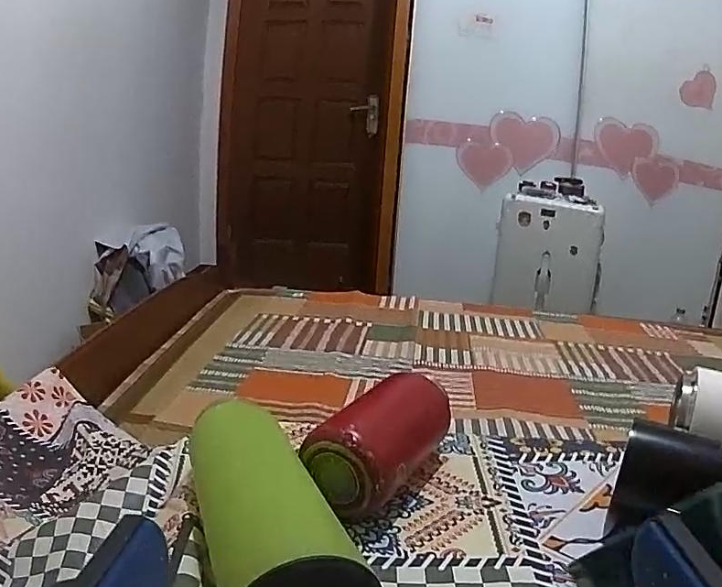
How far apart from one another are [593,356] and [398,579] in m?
1.003

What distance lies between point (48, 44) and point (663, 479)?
1.818 metres

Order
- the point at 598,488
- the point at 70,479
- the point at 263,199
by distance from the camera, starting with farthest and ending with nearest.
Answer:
the point at 263,199, the point at 70,479, the point at 598,488

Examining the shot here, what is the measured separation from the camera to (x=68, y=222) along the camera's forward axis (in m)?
1.685

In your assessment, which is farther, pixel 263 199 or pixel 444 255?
pixel 263 199

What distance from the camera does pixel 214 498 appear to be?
0.807 ft

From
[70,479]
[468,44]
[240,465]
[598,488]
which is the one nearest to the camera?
[240,465]

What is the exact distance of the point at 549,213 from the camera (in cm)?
182.4

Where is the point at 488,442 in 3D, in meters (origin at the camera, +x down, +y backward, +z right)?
(0.113, -0.413, 0.097)

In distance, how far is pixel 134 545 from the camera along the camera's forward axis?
9.6 cm

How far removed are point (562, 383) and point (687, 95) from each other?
173.9cm

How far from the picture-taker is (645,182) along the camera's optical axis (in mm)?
2106

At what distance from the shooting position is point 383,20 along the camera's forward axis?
2617 mm

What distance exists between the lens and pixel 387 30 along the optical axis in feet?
8.629

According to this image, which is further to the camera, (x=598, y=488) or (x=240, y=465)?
(x=598, y=488)

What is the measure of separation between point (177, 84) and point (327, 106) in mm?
766

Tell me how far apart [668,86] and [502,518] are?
2.288 metres

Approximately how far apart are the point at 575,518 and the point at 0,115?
1.587 m

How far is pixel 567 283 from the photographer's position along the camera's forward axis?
1.854 metres

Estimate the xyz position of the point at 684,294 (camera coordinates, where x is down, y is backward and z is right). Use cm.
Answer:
(-2.8, -219.1, 141.9)

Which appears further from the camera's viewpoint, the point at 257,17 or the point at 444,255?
the point at 257,17

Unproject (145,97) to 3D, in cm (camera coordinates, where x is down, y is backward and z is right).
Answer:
(-83.7, -215.0, -90.4)

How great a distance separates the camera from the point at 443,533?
0.303 metres
